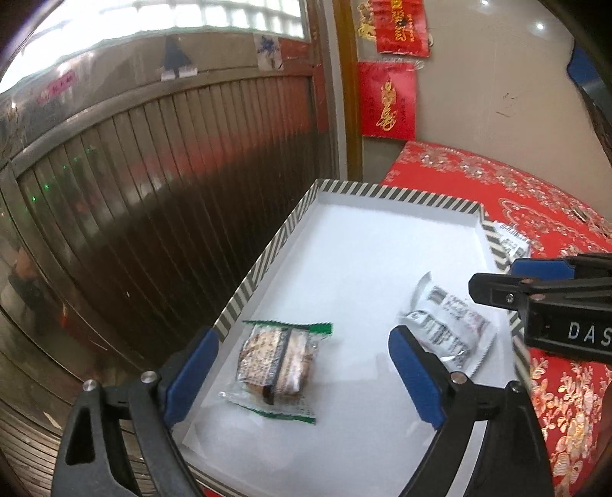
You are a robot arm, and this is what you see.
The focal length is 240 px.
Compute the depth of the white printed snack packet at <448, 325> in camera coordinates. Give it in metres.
Close to 0.143 metres.
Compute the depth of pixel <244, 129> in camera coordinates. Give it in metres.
Close to 0.342 metres.
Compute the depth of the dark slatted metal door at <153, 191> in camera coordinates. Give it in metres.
Close to 0.243 metres.
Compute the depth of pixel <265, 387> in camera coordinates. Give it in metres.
Close to 0.125 metres.
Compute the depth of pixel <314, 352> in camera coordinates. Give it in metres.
Close to 0.164 metres.
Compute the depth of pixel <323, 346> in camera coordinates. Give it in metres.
Close to 0.167 metres.
